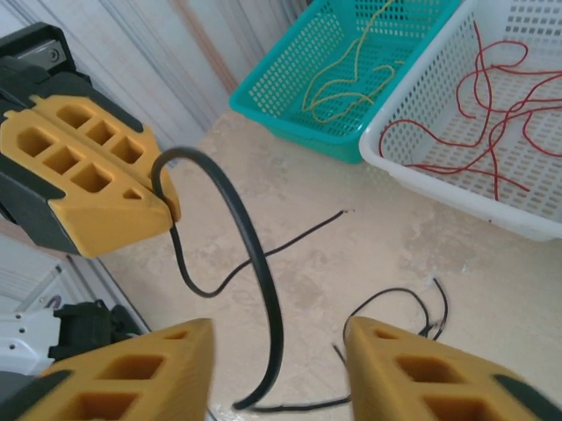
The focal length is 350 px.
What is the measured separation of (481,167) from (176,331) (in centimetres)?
49.3

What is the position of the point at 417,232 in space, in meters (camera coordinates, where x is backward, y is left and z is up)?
(-0.462, -0.186, -0.033)

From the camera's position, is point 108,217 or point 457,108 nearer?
point 108,217

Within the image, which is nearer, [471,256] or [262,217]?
[471,256]

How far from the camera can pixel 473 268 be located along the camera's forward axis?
414 millimetres

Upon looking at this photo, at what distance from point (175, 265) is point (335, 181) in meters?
0.307

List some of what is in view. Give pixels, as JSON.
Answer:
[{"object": "red cables", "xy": [492, 132]}]

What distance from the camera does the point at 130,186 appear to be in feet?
0.422

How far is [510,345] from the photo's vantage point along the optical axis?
0.364 metres

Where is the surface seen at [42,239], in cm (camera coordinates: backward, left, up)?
(-14.3, 9.9, -1.3)

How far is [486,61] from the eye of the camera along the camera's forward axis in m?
0.538

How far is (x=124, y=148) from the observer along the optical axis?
0.139 metres

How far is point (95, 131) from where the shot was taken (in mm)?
135

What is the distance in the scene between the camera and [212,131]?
74.4 centimetres

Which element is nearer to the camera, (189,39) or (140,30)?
(140,30)

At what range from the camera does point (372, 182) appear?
20.76 inches

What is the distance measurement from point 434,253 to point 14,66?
0.445 metres

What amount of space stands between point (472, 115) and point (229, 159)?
42.2 cm
